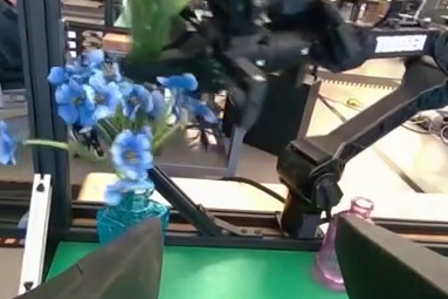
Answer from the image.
- how much further does the gripper need to advance to be level with the purple vase at (328, 273)
A. 32 centimetres
B. 52 centimetres
C. 83 centimetres
D. 20 centimetres
- A
- What is the Euclidean distance from the gripper fingertips to the blue vase at (124, 215)?
A. 22 centimetres
B. 35 centimetres
- B
- Left/right offset of the purple vase at (328, 273) with respect to the end effector?
A. 15 centimetres to the left
B. 15 centimetres to the right
- B
- Should the gripper go up or down in the onboard camera view so it's aimed squarely at the purple vase at (328, 273)?
A. up
B. down
- B
